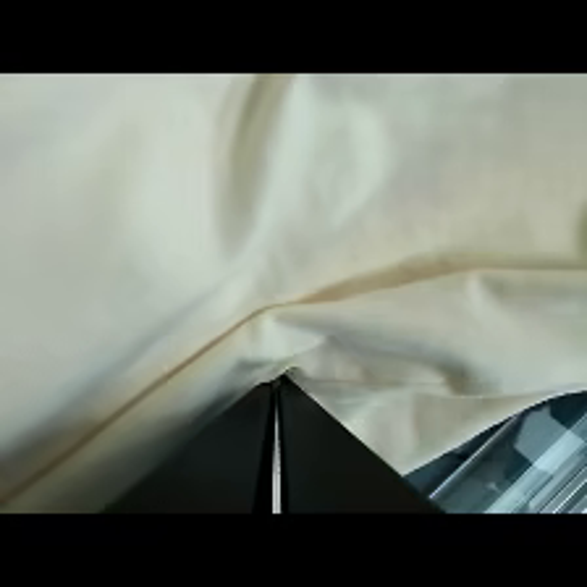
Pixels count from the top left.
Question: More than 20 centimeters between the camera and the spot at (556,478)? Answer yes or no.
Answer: Yes.

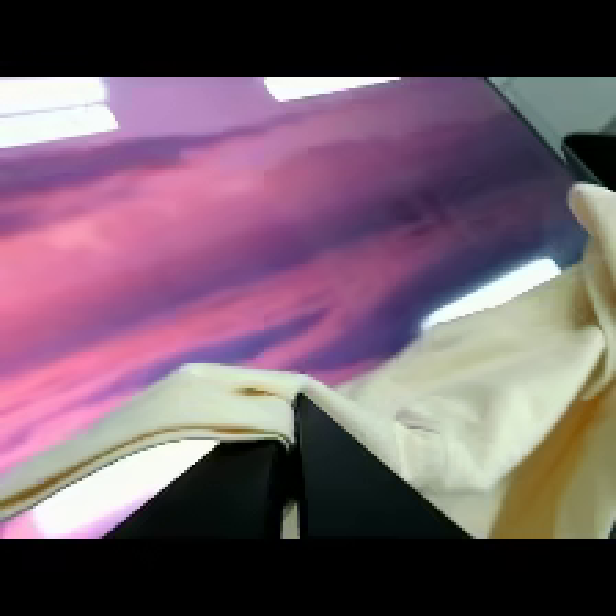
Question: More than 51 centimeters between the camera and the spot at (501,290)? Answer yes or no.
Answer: Yes.

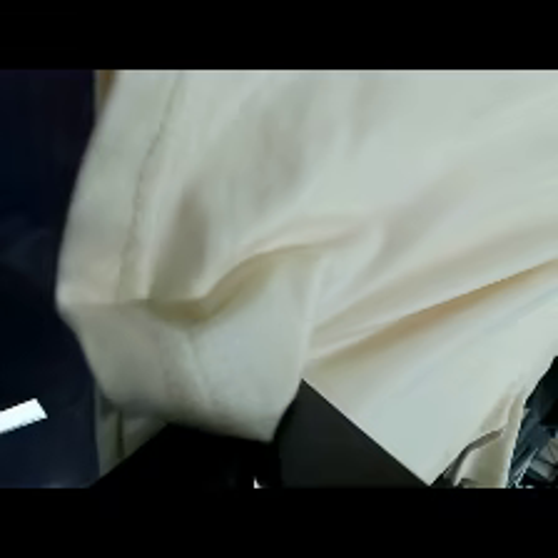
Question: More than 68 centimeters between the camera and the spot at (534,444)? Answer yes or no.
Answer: Yes.

